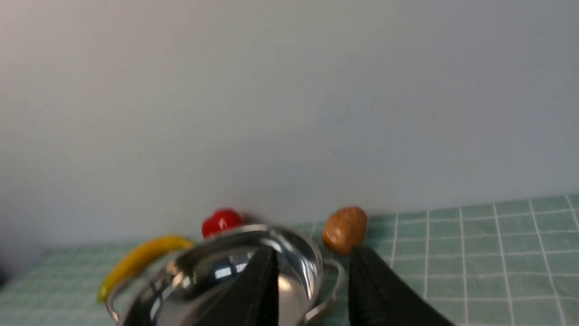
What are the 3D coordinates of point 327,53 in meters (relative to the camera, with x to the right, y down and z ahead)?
(0.041, -0.164, 0.573)

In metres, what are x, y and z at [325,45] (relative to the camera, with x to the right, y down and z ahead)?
(0.037, -0.173, 0.568)

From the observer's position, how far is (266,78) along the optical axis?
61.8 centimetres

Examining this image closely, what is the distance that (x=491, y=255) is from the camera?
1.801 ft

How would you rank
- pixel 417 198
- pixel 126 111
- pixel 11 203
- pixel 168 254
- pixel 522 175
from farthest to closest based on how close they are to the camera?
pixel 11 203
pixel 168 254
pixel 126 111
pixel 417 198
pixel 522 175

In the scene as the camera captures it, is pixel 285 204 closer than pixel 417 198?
No

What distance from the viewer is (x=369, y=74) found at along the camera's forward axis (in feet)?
1.885

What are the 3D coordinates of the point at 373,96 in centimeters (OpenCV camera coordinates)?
(10.8, -10.7, 59.1)

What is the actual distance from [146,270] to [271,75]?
0.431m

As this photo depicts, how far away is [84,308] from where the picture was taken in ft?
2.516

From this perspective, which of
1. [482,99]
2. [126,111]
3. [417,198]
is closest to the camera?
[482,99]

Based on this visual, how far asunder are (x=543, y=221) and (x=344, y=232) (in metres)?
0.275

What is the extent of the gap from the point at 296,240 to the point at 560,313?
32.7 cm

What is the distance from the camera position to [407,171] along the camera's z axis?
64.8 centimetres

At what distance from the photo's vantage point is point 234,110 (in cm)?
66.5

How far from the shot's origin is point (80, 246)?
1019 millimetres

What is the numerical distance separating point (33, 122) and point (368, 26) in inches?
26.16

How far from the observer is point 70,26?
658 mm

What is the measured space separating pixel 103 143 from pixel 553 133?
0.747 metres

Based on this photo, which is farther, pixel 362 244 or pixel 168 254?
pixel 168 254

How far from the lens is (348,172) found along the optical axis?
67.9cm

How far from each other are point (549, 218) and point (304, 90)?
390mm

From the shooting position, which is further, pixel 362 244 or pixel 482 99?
pixel 362 244
